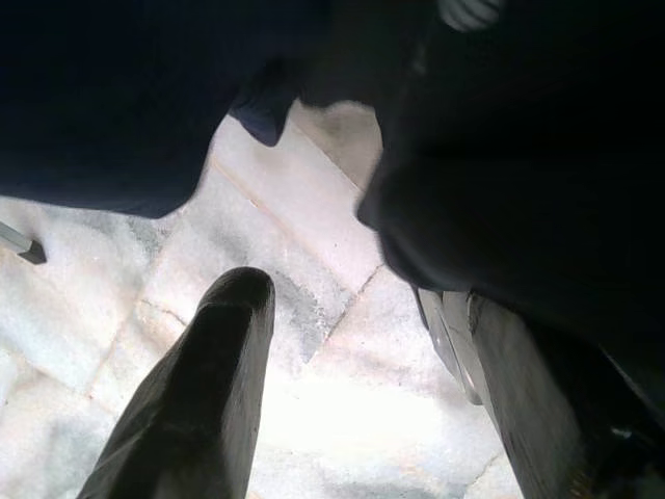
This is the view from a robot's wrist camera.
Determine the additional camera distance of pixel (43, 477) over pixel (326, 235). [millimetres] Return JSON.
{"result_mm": 134}

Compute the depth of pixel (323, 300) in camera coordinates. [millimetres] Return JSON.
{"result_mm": 610}

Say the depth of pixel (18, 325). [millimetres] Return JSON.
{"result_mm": 673}

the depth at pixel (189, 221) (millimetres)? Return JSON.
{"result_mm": 609}

